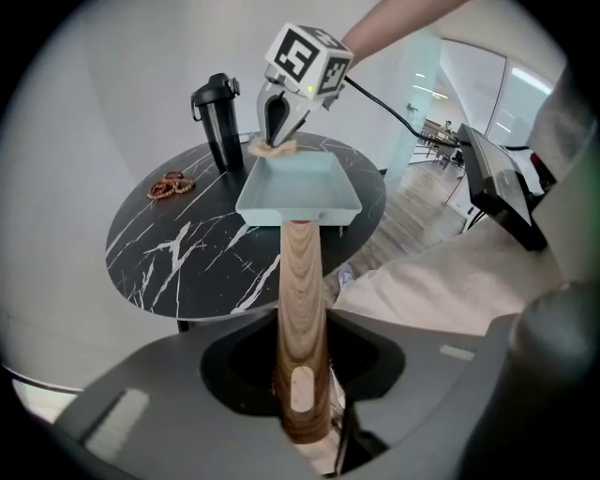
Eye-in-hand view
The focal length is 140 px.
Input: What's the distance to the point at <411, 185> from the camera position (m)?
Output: Approximately 1.748 meters
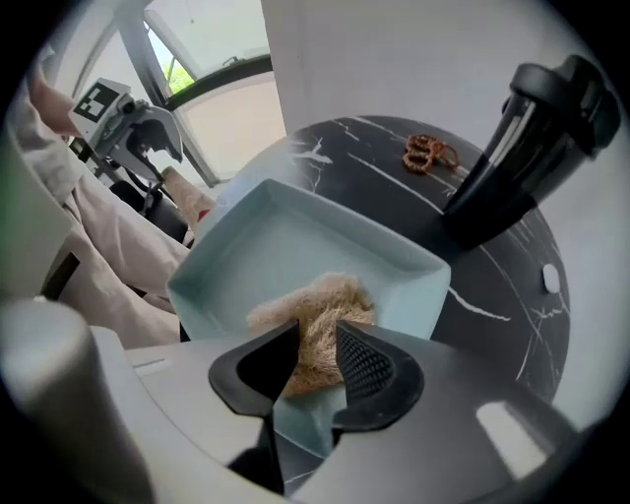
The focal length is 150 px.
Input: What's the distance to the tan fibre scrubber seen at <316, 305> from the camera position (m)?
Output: Approximately 0.112 meters
